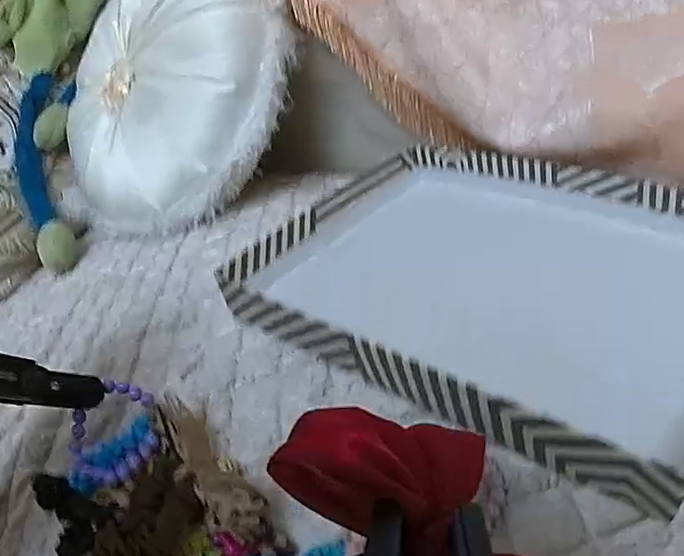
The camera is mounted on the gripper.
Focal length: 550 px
Is the gap between the camera and point (138, 173) smaller than 30 centimetres? Answer in JSON.
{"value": false}
Is the gap between the camera and point (572, 212) smaller than 16 centimetres? Answer in JSON.
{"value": false}
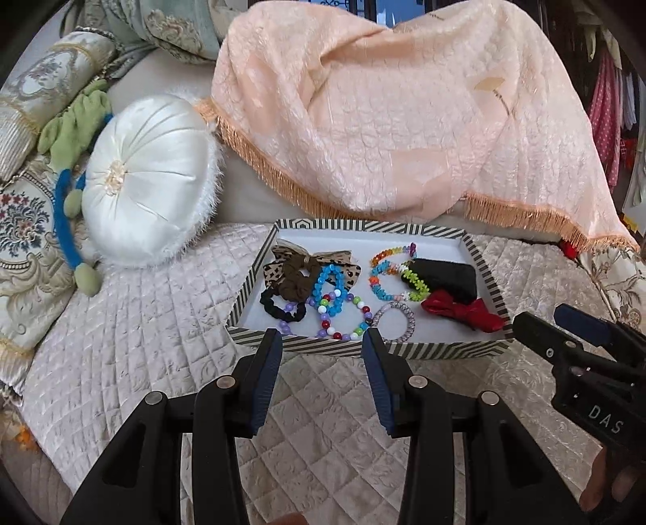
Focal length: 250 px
Is the gap between the camera and point (424, 156) smaller than 90 centimetres? Answer in JSON.
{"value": true}
Is the gap between the camera and point (466, 239) smaller than 20 centimetres? Answer in JSON.
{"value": false}
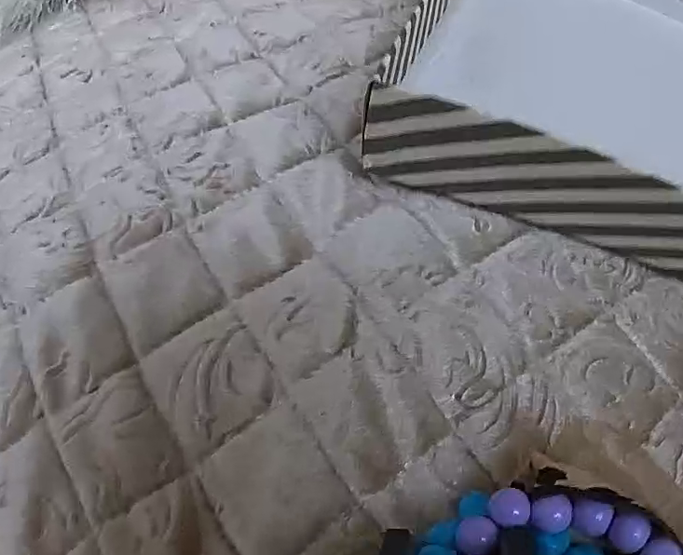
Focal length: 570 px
Is the gap between the camera and point (650, 227) smaller than 30 centimetres? Answer in JSON.
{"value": true}
Is the gap between the camera and point (668, 538) smaller than 7 centimetres? Answer in JSON.
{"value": false}
